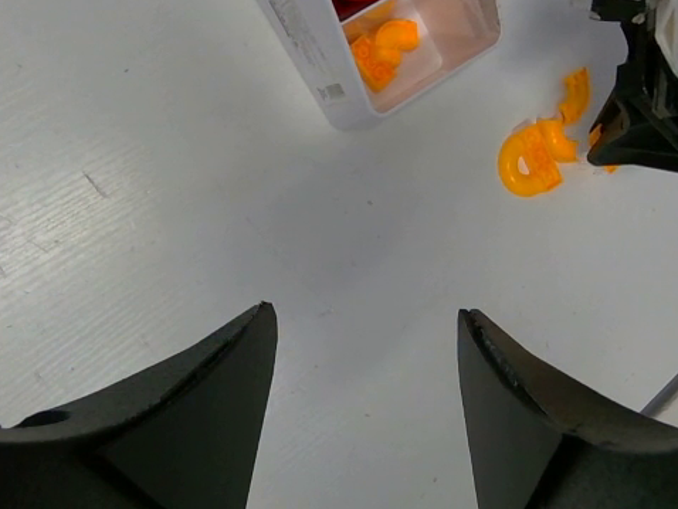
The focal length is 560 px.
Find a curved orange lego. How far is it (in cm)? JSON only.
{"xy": [525, 145], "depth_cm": 39.8}
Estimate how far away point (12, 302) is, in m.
0.295
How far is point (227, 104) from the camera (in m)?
0.327
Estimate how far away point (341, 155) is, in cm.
35.5
